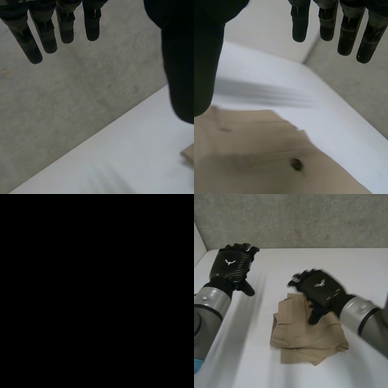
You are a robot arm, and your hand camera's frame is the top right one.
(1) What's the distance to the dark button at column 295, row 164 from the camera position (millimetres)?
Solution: Depth: 296 mm.
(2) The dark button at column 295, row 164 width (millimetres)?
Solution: I'd say 26 mm.
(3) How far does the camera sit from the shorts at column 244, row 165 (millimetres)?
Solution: Maybe 247 mm.
